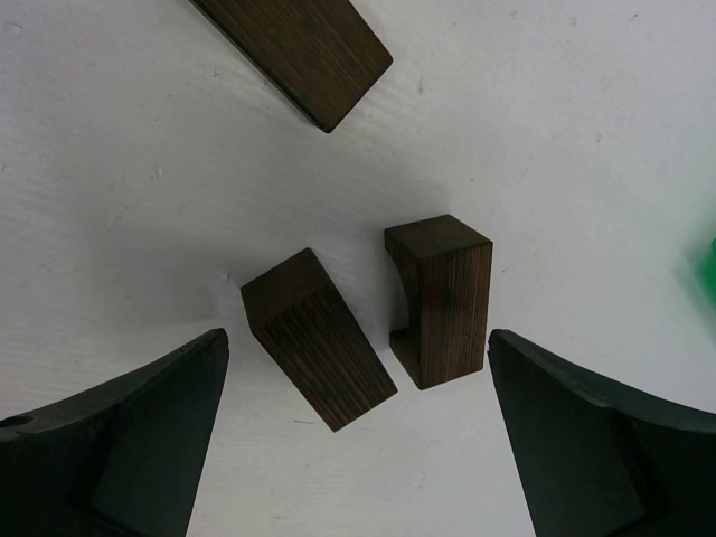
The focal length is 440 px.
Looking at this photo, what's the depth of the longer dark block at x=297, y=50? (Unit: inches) 4.6
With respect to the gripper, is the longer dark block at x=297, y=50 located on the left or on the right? left
